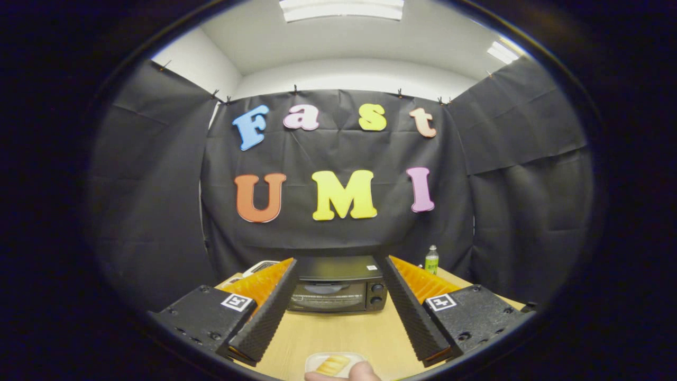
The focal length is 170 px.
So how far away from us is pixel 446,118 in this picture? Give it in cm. 104.2 centimeters.
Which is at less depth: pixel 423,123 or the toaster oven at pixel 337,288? The toaster oven at pixel 337,288.
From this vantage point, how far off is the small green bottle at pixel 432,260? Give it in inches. 23.0 inches.
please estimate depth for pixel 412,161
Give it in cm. 97.1 centimeters.
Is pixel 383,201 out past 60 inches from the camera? No.
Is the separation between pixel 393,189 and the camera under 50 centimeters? No.
